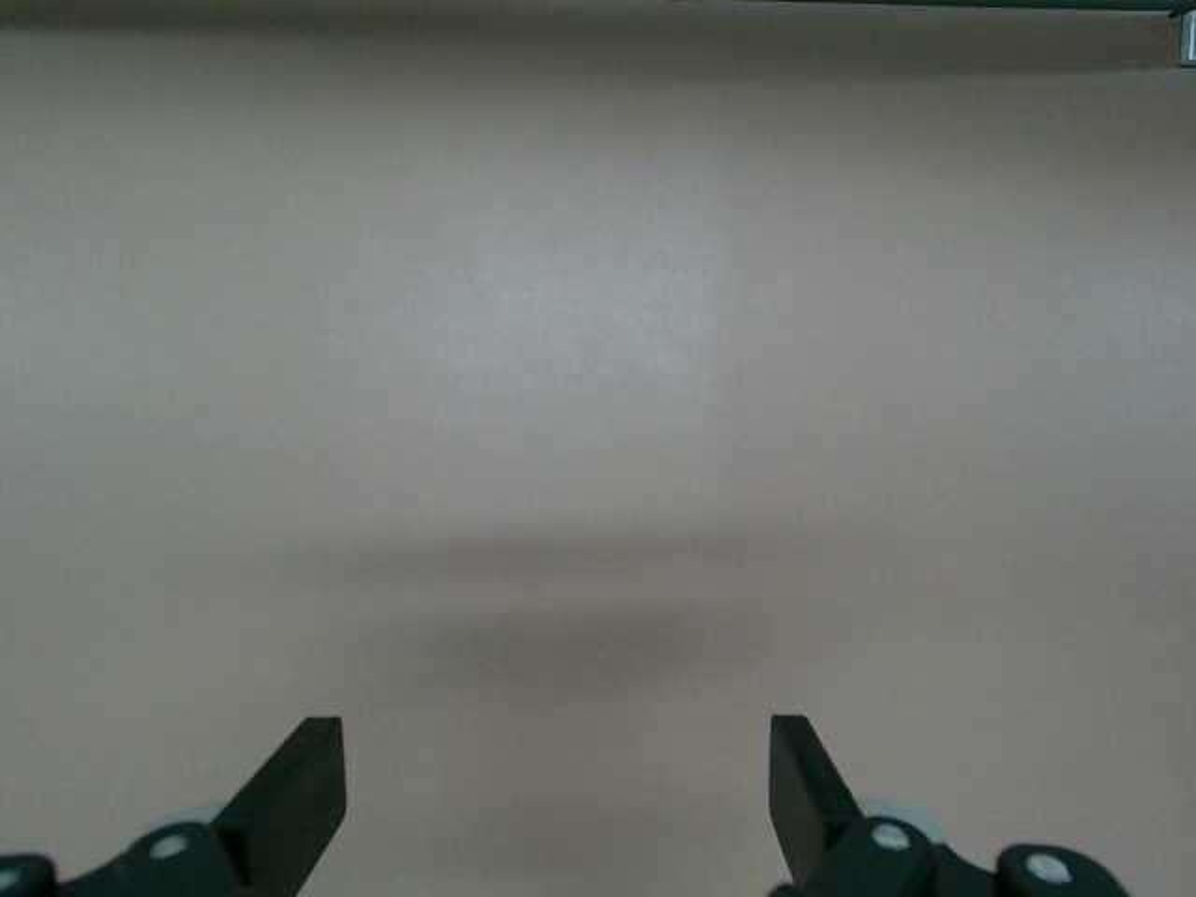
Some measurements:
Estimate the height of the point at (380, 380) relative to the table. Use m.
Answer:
approx. 0.000 m
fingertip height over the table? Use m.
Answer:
approx. 0.422 m
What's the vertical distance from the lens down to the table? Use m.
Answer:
approx. 0.582 m
